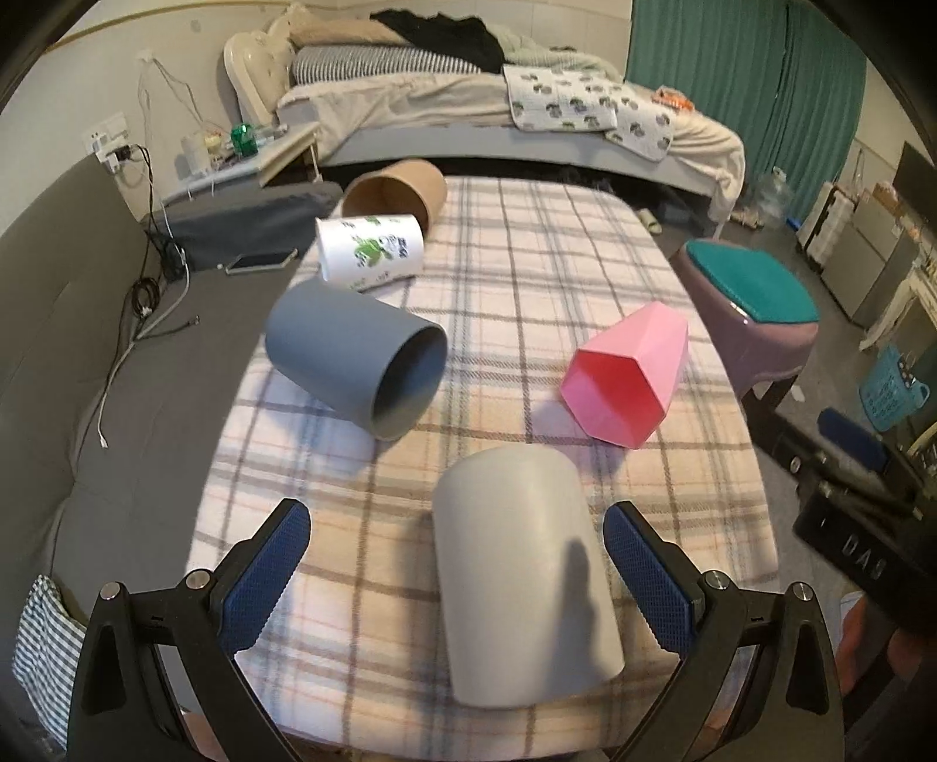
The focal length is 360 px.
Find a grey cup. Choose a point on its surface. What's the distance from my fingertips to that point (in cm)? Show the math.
Where the fingertips would meet: pixel (453, 495), depth ~ 13.1 cm
Grey cup: pixel (362, 356), depth ~ 16.9 cm
Forward = object depth - fingertip depth = 16.9 - 13.1 = 3.8 cm
Right of the fingertips ~ -4.4 cm
Down from the fingertips ~ -5.7 cm
Total distance = sqrt(forward**2 + right**2 + down**2) = sqrt(3.8**2 + (-4.4)**2 + (-5.7)**2) = 8.1 cm
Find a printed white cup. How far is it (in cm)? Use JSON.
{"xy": [362, 252], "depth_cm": 25.0}
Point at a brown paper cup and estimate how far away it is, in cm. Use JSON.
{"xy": [382, 191], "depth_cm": 30.1}
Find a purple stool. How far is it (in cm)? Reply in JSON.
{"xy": [756, 310], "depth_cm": 36.0}
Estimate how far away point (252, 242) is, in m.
0.658
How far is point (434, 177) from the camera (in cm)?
30.9
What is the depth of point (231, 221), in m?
0.608
